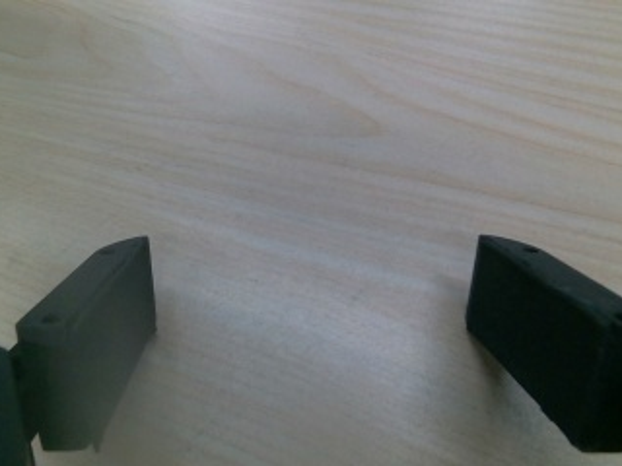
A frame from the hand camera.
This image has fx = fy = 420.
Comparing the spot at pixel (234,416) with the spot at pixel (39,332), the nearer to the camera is the spot at pixel (39,332).
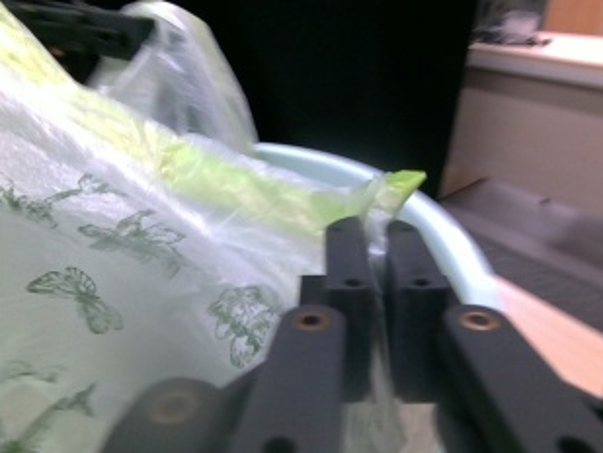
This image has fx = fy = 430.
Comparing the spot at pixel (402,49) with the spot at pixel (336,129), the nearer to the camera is the spot at pixel (402,49).
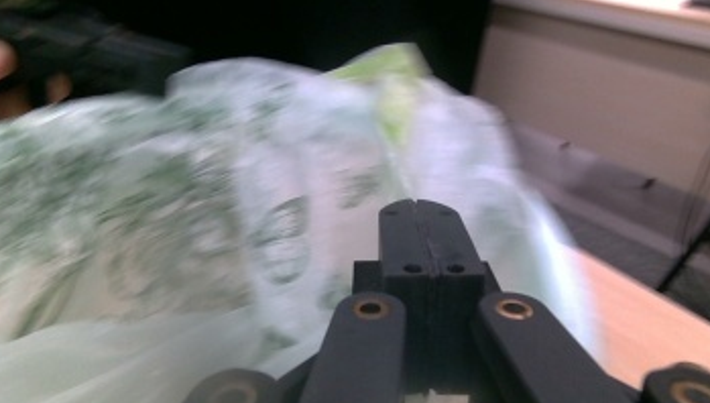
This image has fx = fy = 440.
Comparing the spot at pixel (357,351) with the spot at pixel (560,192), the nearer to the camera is the spot at pixel (357,351).
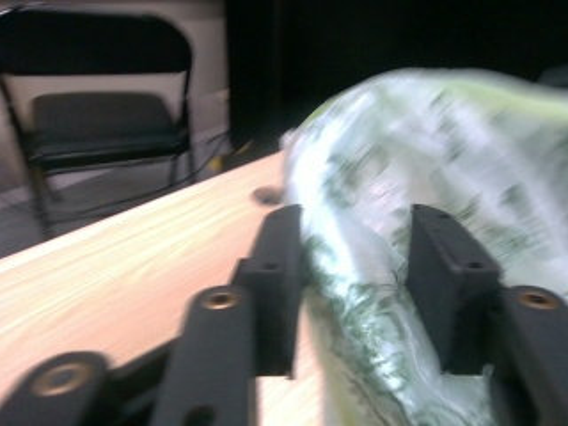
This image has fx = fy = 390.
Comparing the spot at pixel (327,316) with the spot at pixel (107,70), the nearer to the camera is the spot at pixel (327,316).
